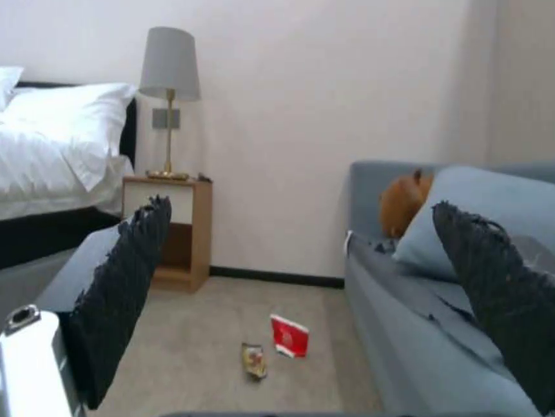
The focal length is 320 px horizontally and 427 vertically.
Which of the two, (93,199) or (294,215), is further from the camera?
(294,215)

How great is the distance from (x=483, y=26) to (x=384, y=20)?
0.548 meters

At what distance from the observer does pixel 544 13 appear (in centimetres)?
143.7

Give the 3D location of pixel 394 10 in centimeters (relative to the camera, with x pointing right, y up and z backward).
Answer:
(67.7, 85.8, -181.9)

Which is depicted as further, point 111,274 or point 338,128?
point 338,128

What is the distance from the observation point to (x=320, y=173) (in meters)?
1.890

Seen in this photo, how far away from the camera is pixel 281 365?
1.074 metres

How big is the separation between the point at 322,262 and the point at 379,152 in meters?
0.591

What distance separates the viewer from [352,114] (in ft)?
6.112

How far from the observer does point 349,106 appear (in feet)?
6.116

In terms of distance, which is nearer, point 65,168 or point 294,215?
point 65,168

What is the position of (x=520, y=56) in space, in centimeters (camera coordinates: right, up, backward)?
(121.8, 57.1, -157.5)

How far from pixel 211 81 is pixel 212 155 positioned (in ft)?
1.126

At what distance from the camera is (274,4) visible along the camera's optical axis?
187.9cm

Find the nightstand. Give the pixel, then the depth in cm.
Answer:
[181,231], 175.1 cm

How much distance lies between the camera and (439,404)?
1.628ft

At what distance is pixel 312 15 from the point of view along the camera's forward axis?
6.105 feet

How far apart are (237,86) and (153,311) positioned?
1.095 m
